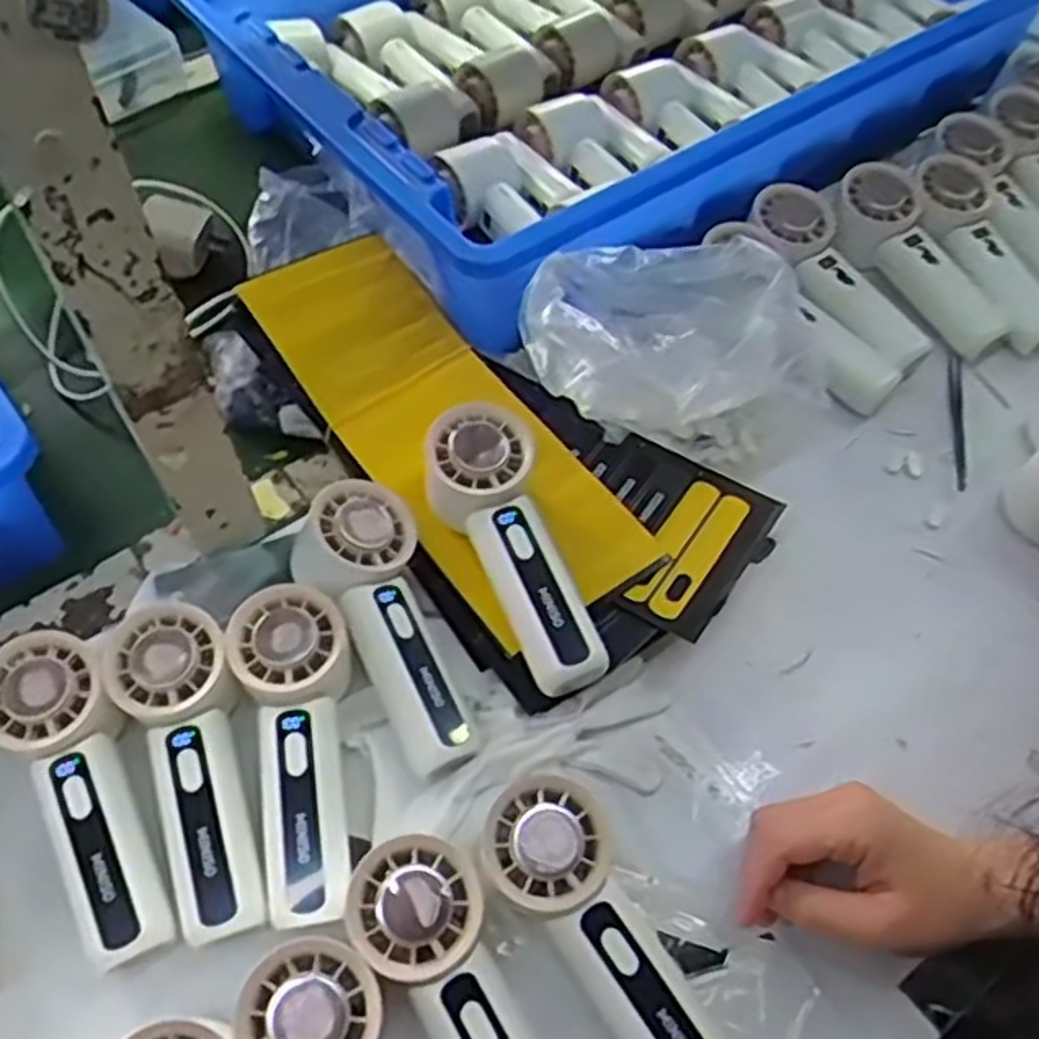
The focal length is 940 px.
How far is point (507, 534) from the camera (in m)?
0.465
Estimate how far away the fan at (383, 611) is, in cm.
48.5
